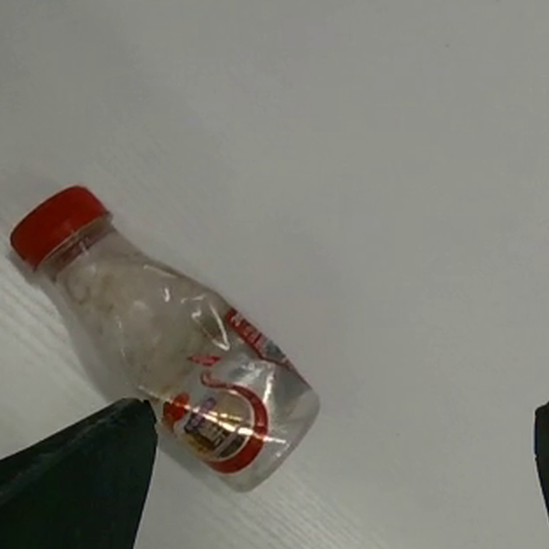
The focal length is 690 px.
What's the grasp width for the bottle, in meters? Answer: 0.052 metres.
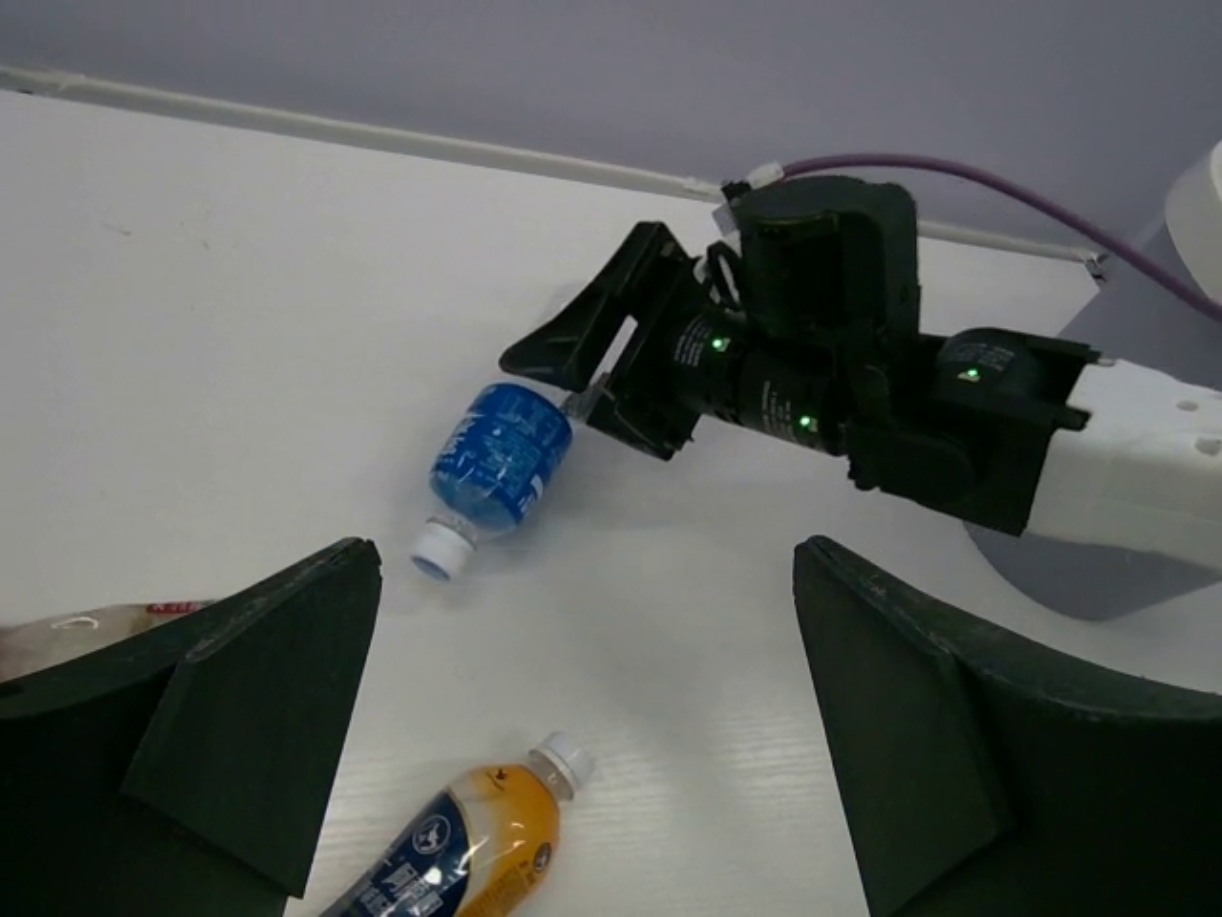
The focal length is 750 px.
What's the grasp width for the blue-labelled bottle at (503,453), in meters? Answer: 0.057 metres.
